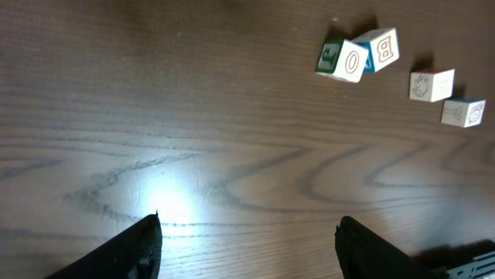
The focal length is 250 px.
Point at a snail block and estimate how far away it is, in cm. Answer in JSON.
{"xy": [462, 109], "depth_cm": 30.2}
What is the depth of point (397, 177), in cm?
33.1
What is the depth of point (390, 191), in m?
0.334
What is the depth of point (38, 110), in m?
0.175
